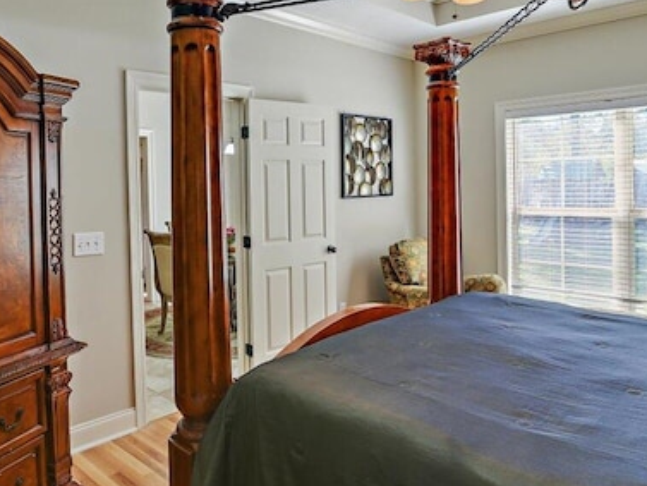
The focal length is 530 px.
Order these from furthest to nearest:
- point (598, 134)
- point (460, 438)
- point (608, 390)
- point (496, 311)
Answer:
1. point (598, 134)
2. point (496, 311)
3. point (608, 390)
4. point (460, 438)

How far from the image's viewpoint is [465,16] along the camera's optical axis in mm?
4011

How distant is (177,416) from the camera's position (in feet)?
10.9

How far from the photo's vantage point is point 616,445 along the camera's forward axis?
1316 mm

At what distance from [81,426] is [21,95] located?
180 centimetres

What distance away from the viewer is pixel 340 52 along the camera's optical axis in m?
4.32

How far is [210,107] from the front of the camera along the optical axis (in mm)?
1737

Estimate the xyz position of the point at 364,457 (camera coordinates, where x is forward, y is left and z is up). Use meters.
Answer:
(1.41, -0.10, -0.54)

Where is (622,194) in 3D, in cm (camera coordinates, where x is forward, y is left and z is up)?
(408, -219, 37)

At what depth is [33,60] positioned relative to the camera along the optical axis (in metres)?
2.49

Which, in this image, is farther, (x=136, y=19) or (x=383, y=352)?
(x=136, y=19)

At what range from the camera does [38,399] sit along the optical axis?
2.22m

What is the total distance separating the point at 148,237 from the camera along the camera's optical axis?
16.8ft

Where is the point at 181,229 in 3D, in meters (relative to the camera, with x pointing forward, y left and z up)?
(1.76, 0.48, 0.05)

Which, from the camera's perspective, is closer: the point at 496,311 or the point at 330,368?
the point at 330,368

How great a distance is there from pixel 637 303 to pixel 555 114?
153 centimetres

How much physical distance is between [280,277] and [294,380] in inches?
86.0

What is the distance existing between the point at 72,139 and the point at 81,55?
456 millimetres

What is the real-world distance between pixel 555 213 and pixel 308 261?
80.5 inches

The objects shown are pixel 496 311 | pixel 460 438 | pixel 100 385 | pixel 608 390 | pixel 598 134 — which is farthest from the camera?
pixel 598 134

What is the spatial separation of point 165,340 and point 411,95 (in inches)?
128

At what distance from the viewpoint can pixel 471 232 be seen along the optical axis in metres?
4.82

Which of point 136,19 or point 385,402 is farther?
point 136,19
